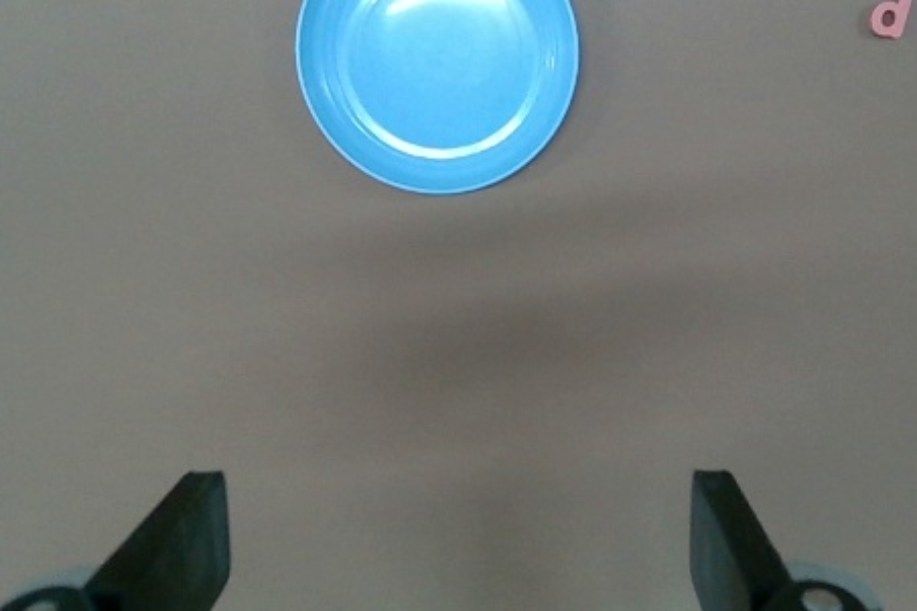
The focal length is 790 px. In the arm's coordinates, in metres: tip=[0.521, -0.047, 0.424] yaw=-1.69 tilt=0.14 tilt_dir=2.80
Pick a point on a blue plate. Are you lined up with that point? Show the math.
Blue plate: pixel (435, 21)
Where the gripper would land: (514, 148)
Offset right in the picture ≈ -0.054 m
Offset up in the picture ≈ 0.091 m
Picture right, in the arm's axes = (cos(yaw), sin(yaw)) = (cos(-1.69), sin(-1.69)) = (-0.119, -0.993)
Picture up, in the arm's axes = (-sin(yaw), cos(yaw)) = (0.993, -0.119)
Move = offset right * picture right + offset up * picture up = -0.054 * (-0.119, -0.993) + 0.091 * (0.993, -0.119) = (0.097, 0.043) m
New position = tip + move = (0.521, -0.047) + (0.097, 0.043) = (0.618, -0.004) m
Distance to move = sqrt(0.097^2 + 0.043^2) = 0.106 m
Lined up (within 0.02 m)? 0.106 >= 0.02, so no
